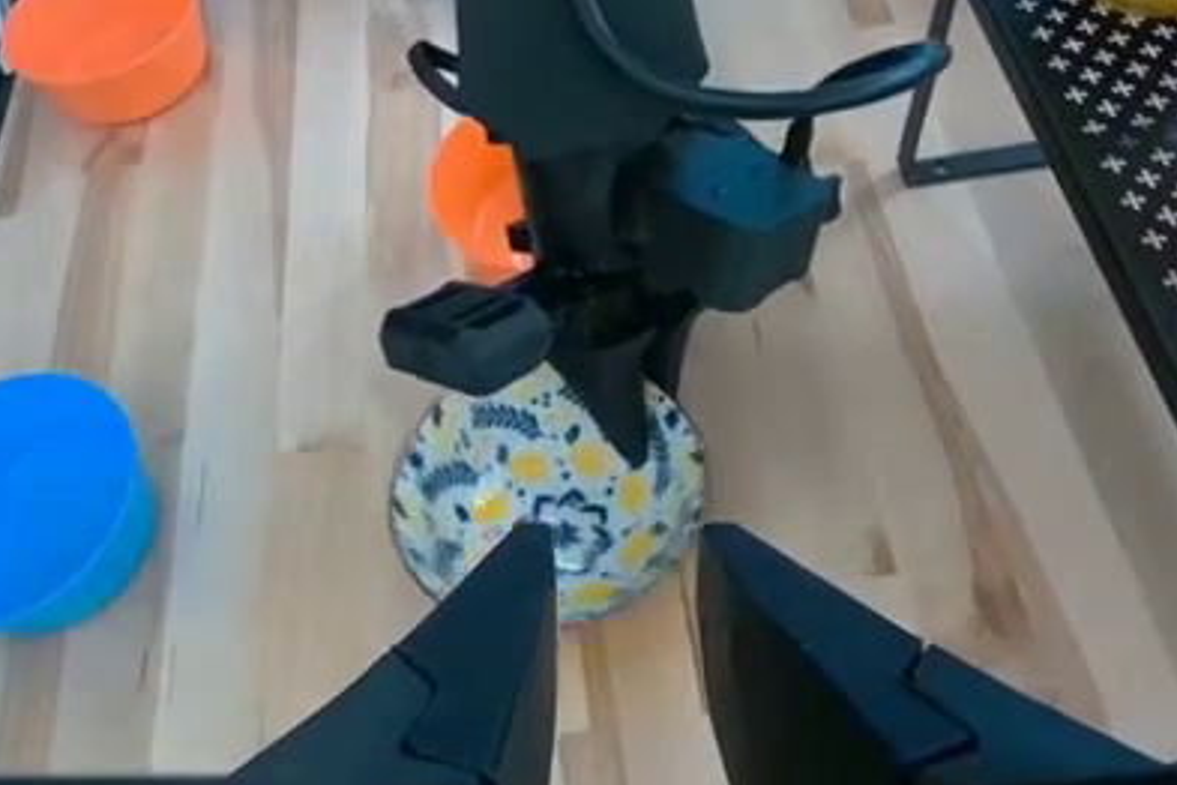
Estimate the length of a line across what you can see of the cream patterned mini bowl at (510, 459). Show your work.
Real size ≈ 12.3 cm
Edges: (400, 465), (698, 518)
Size in pixels = √((698 − 400)² + (518 − 465)²) = 303 px
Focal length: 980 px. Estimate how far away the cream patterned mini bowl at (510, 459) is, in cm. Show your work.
Distance from the camera = focal length × real size ÷ size in pixels = 980 × 12.3 ÷ 303 = 39.8 cm
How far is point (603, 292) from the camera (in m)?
0.338
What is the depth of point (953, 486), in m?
0.407
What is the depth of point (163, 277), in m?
0.517
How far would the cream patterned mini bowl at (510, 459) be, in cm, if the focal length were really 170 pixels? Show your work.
Distance from the camera = focal length × real size ÷ size in pixels = 170 × 12.3 ÷ 303 = 6.9 cm
